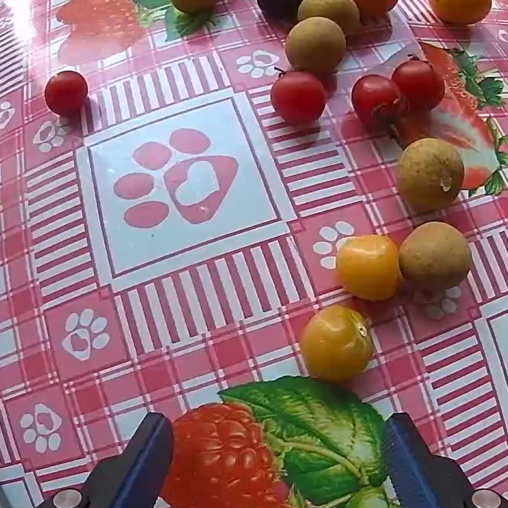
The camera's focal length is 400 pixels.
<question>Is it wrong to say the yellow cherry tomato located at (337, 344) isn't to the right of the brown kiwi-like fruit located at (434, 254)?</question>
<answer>No</answer>
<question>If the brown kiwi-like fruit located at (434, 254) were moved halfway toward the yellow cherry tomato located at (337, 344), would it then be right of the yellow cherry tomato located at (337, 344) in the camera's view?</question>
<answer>Yes</answer>
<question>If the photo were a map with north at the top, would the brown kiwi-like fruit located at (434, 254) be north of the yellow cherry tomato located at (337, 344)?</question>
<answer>Yes</answer>
